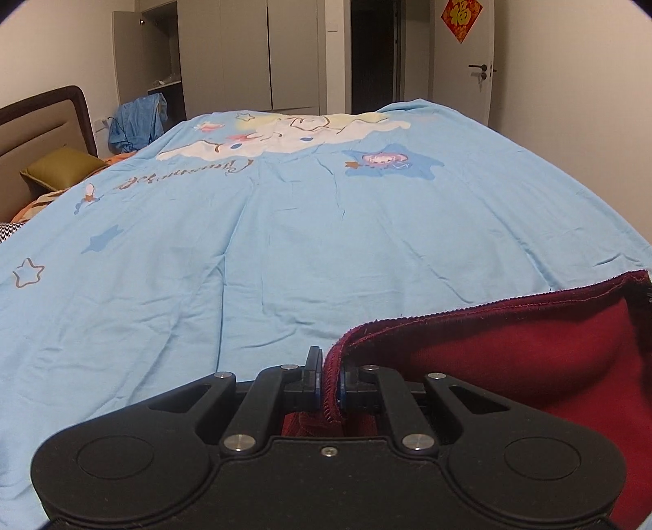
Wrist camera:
Point x=564, y=206 has a depth from the camera of 51.6 centimetres.
Between point x=303, y=300 and point x=543, y=84, the nearer to the camera turns out to be point x=303, y=300.
Of point x=268, y=322 and point x=479, y=236, nearest the camera position is point x=268, y=322.
